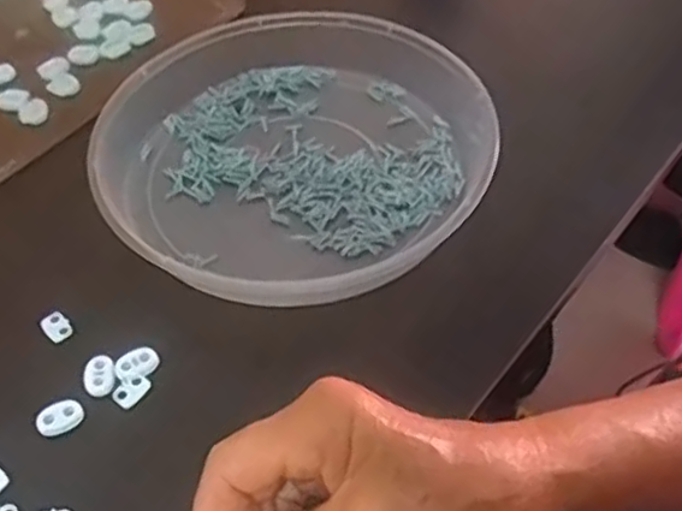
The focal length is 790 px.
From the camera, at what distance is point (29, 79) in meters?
0.567

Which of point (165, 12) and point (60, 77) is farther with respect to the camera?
point (165, 12)

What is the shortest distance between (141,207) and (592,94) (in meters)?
0.672

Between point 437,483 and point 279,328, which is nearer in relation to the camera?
point 437,483

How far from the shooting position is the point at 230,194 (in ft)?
1.591

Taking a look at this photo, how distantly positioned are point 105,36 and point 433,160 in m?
0.277

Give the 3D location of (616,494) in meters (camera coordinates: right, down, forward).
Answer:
(0.097, 0.085, 0.280)

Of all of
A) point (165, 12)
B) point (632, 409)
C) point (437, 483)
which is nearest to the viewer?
point (437, 483)

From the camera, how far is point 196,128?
0.523m

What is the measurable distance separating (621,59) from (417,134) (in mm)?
502

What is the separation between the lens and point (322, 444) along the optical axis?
0.837 feet

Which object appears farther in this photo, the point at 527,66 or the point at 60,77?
the point at 527,66

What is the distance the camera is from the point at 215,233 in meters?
0.464

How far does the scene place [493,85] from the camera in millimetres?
1013

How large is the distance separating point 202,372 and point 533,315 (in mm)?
195

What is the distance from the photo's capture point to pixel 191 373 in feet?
1.317

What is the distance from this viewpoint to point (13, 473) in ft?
1.196

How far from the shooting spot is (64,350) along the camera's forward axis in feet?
1.348

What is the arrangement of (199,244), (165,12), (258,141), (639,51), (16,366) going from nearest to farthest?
(16,366), (199,244), (258,141), (165,12), (639,51)

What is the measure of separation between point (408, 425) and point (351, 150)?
272 millimetres

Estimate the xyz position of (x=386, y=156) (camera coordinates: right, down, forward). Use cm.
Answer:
(2.8, -6.2, 49.9)

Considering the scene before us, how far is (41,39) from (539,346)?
0.713m

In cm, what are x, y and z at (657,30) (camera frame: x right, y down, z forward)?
(33.3, -23.7, 86.4)
